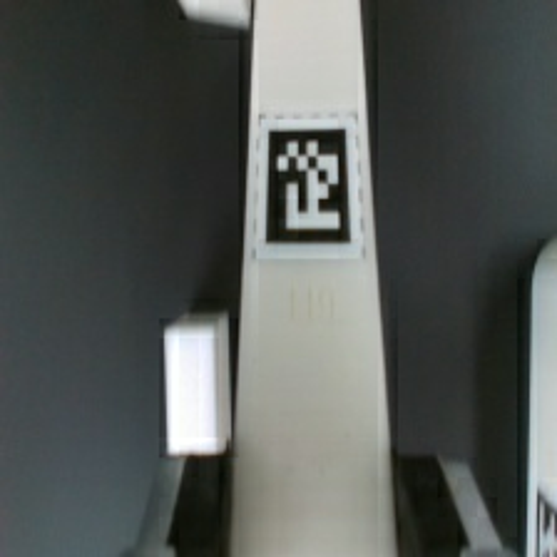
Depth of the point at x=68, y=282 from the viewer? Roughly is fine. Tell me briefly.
Maybe 20 cm.
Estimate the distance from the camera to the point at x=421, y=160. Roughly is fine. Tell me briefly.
Roughly 19 cm from the viewpoint.
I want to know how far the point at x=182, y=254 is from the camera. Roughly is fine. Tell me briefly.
Roughly 19 cm from the viewpoint.
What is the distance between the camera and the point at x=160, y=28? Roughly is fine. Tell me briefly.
About 19 cm from the camera.
